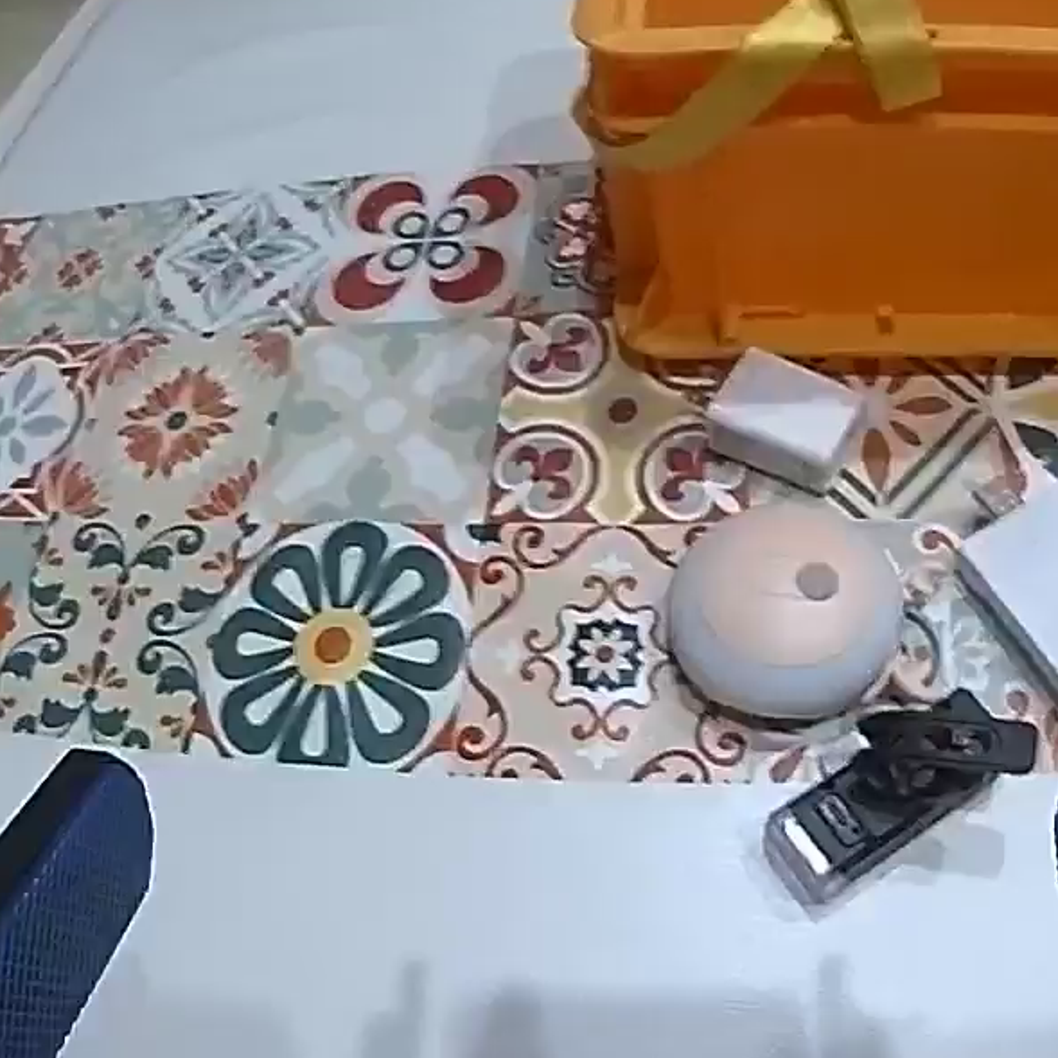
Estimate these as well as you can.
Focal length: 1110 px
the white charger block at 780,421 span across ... 49 mm
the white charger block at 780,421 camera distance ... 369 mm
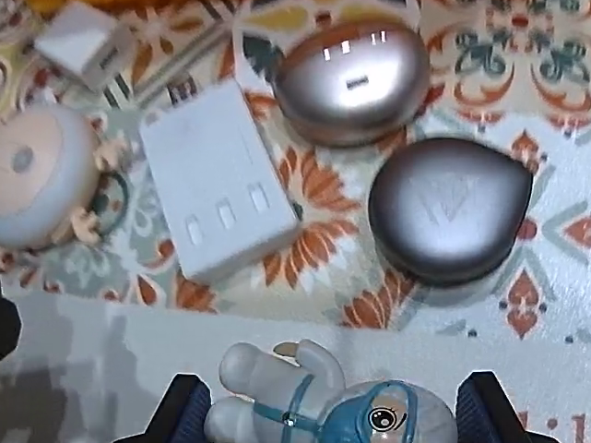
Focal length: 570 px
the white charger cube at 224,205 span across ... 48 mm
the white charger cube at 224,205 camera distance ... 216 mm
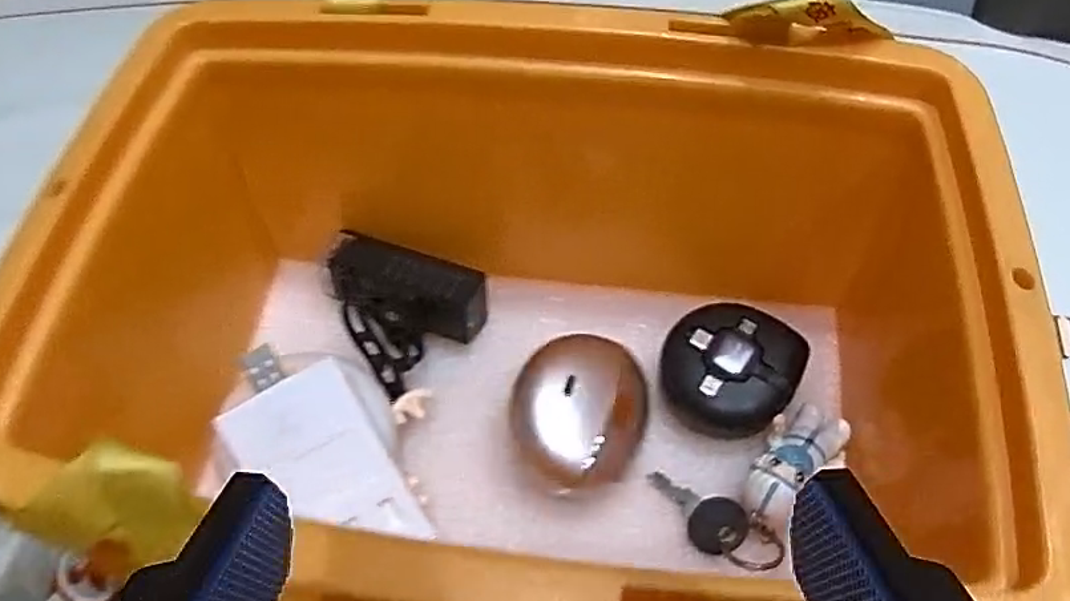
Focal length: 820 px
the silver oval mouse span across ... 50 mm
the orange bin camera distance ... 287 mm
